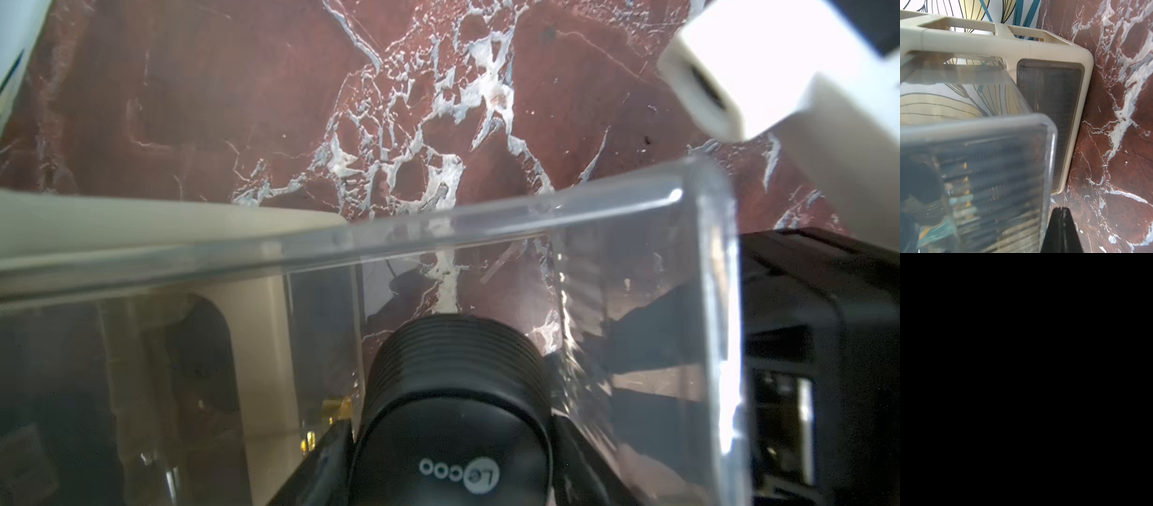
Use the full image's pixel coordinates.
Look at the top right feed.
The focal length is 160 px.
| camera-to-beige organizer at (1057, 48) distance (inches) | 5.5 |
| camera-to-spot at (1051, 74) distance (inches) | 6.0 |
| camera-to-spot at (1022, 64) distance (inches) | 5.5 |
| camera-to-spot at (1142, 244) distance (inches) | 4.3 |
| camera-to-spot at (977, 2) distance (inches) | 14.6 |
